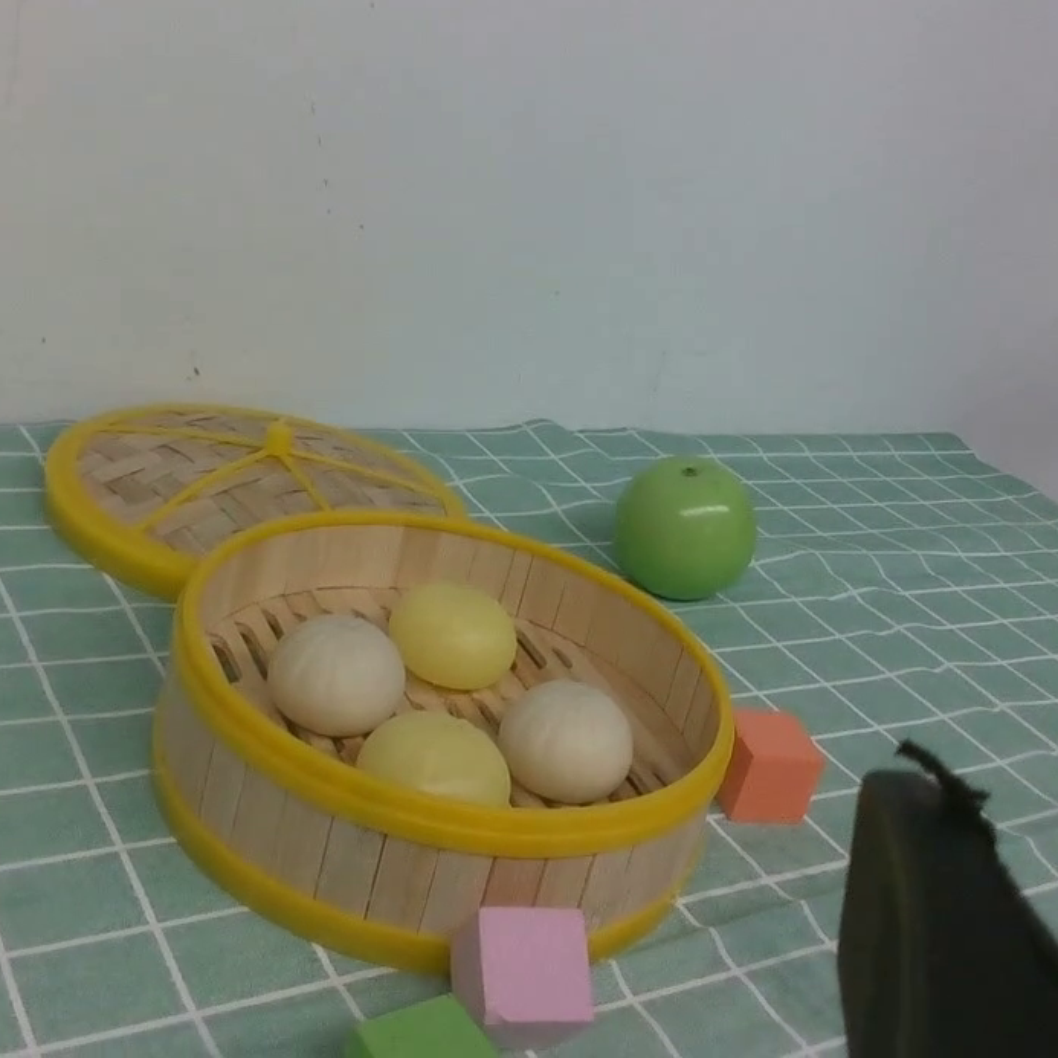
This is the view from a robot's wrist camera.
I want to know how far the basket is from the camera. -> 17.7 inches from the camera.
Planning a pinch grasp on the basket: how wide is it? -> It measures about 7.8 inches.
